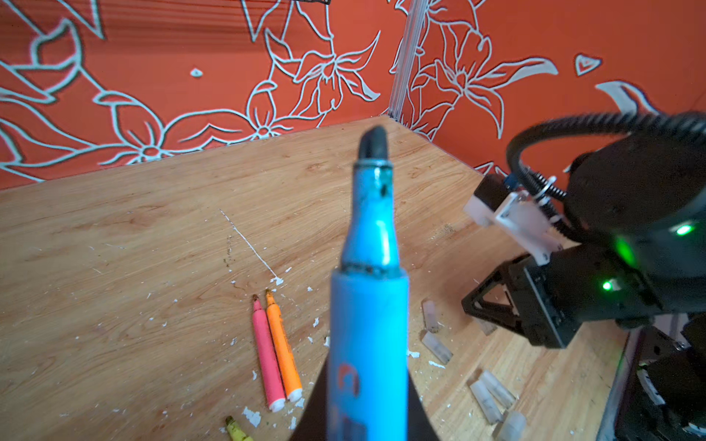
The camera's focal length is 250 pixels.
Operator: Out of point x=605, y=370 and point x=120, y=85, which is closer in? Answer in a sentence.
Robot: Point x=605, y=370 is closer to the camera.
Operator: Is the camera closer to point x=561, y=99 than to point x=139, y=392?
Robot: No
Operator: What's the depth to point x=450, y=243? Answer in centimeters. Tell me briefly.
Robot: Estimated at 43.9 centimeters.
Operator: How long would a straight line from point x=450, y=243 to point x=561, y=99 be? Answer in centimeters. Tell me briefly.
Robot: Roughly 40.2 centimeters.
